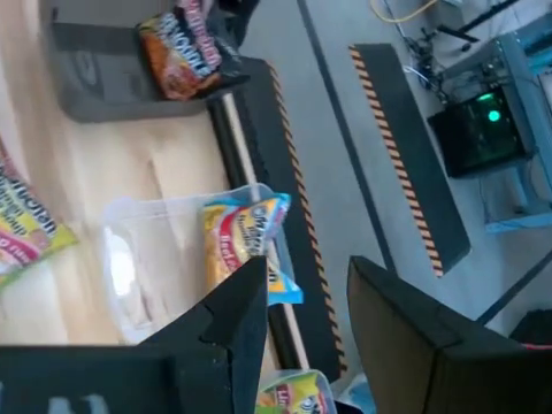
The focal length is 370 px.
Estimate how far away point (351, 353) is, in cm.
158.8
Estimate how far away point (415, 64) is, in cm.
252.8
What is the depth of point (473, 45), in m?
2.721
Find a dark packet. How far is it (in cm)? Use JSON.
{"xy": [193, 58], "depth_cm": 43.2}
